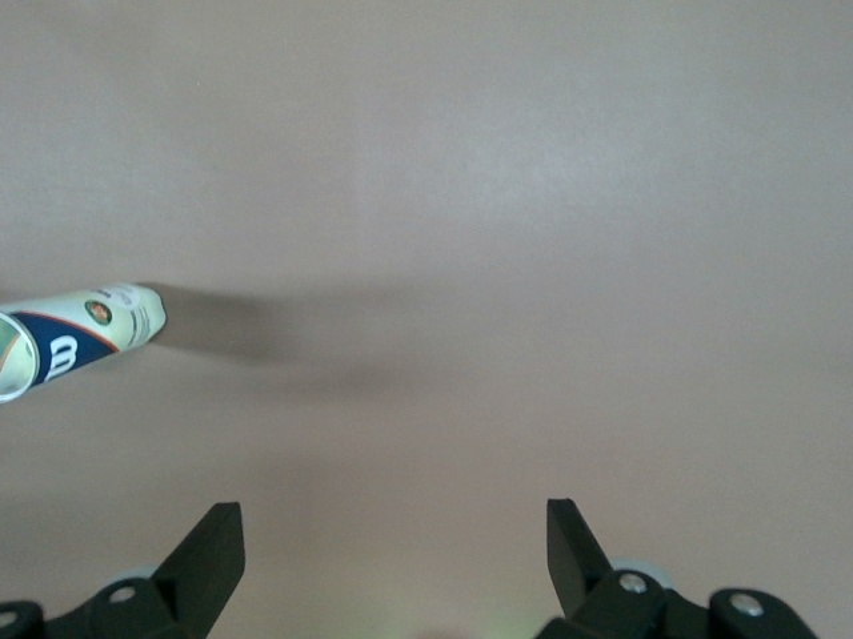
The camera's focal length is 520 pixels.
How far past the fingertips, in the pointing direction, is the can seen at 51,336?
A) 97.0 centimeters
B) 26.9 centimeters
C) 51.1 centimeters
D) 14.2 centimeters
B) 26.9 centimeters
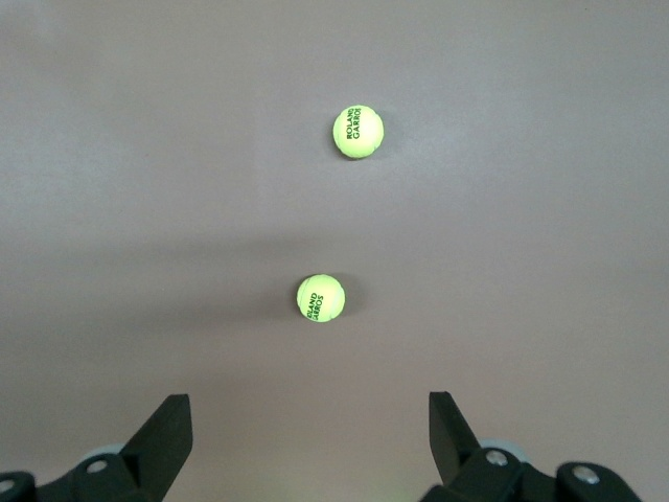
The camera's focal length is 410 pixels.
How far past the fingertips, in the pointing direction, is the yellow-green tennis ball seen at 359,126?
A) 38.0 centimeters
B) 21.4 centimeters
A) 38.0 centimeters
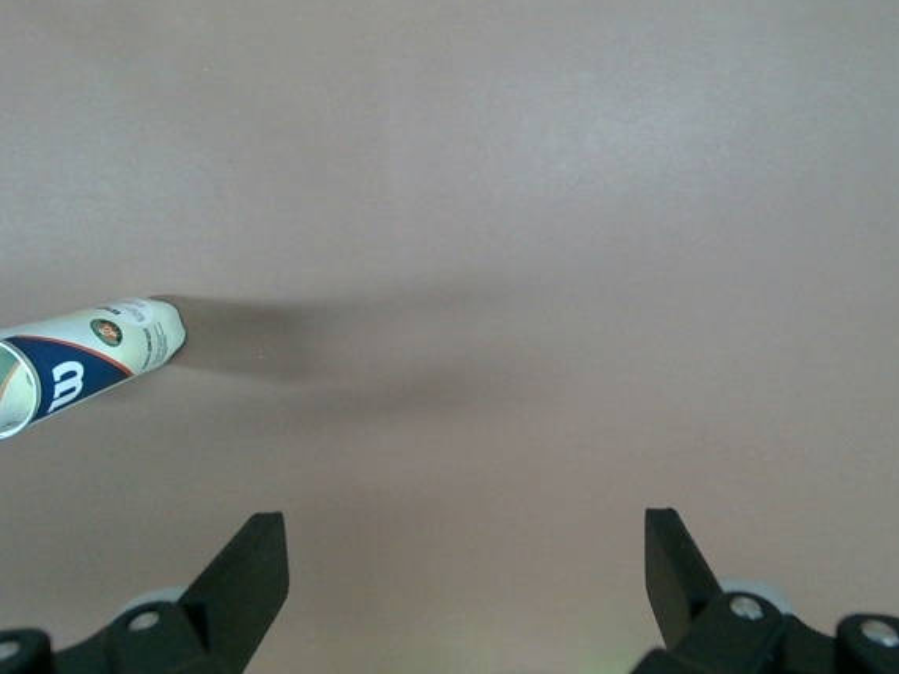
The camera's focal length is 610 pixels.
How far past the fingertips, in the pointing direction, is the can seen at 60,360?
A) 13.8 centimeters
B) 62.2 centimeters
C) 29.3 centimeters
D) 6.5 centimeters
C) 29.3 centimeters
